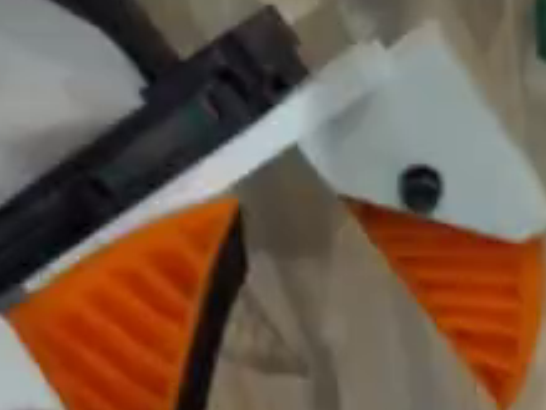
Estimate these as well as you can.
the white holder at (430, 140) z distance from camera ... 205 mm
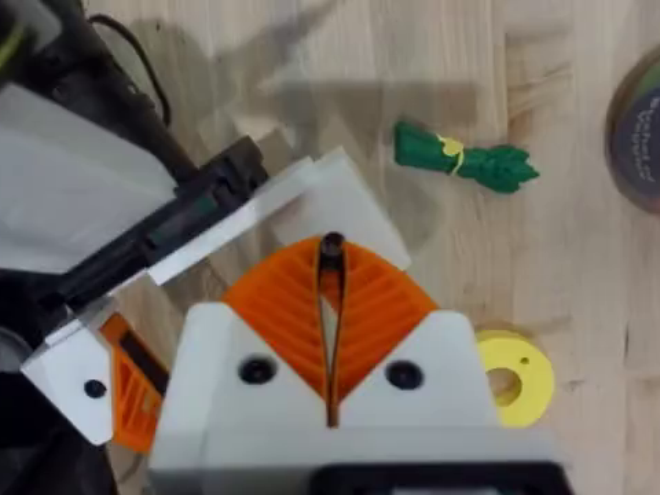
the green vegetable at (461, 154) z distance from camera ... 354 mm
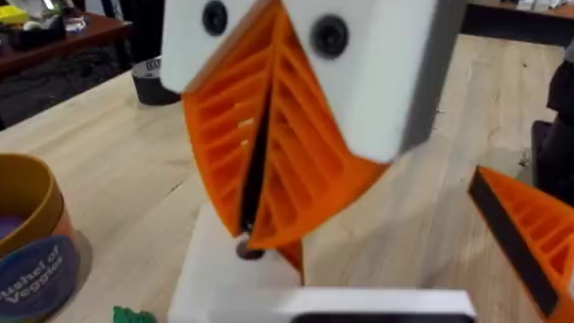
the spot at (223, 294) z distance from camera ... 106 mm
